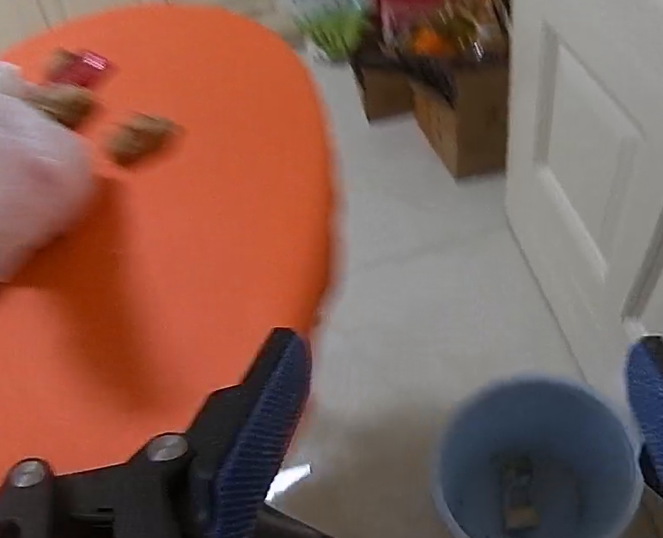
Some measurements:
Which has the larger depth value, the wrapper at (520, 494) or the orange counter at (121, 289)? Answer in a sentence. The more distant is the wrapper.
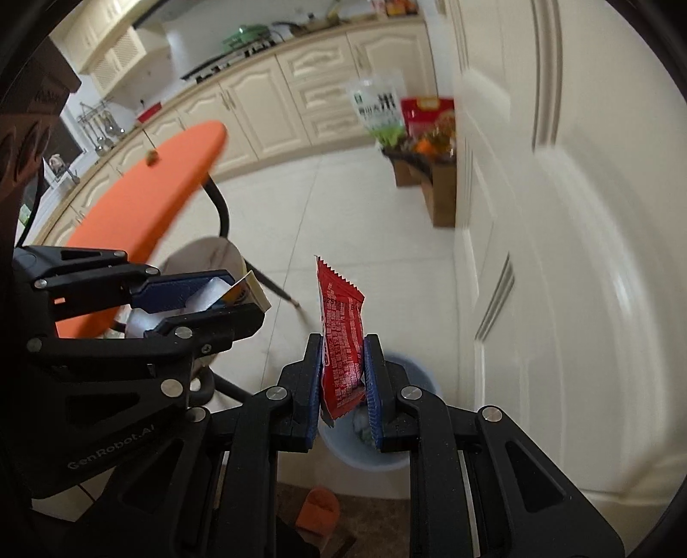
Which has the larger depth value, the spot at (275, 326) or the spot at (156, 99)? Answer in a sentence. The more distant is the spot at (156, 99).
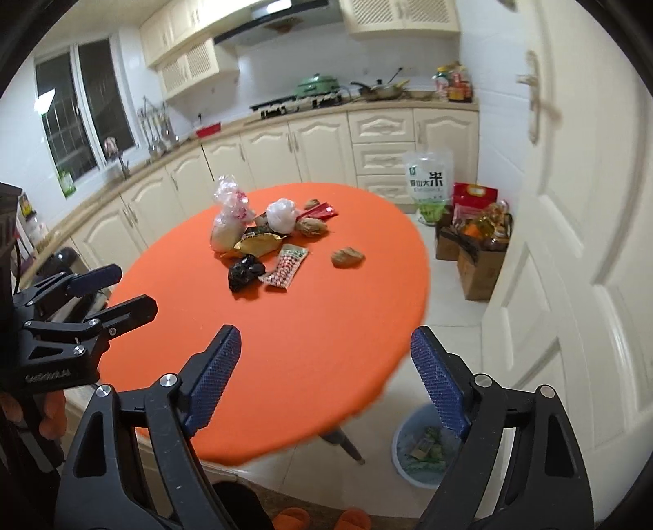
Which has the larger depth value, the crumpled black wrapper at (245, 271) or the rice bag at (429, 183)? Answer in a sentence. The more distant is the rice bag.
